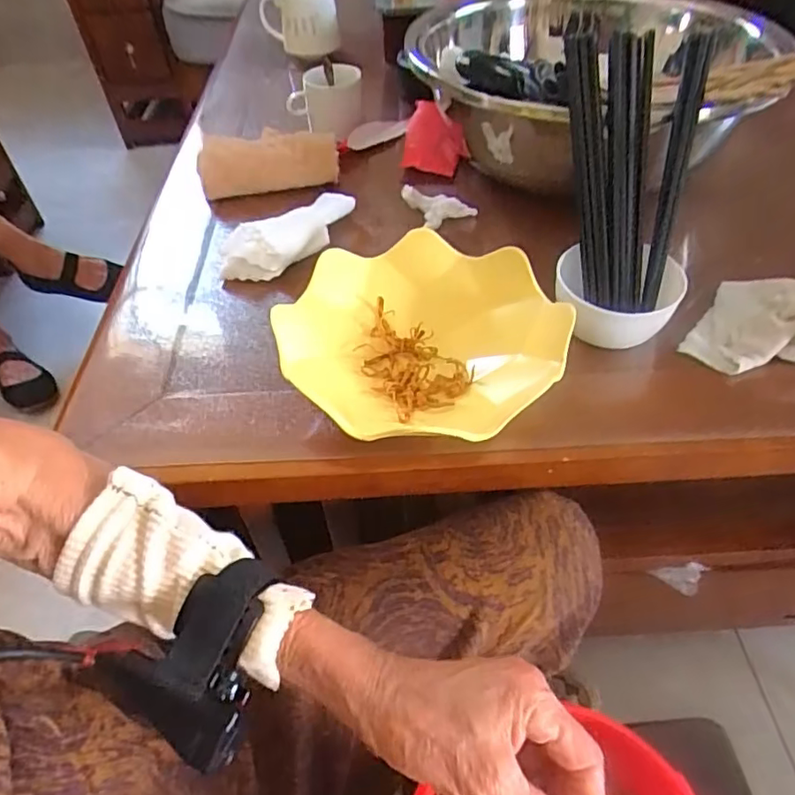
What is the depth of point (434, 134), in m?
0.677
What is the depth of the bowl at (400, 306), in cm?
43.2
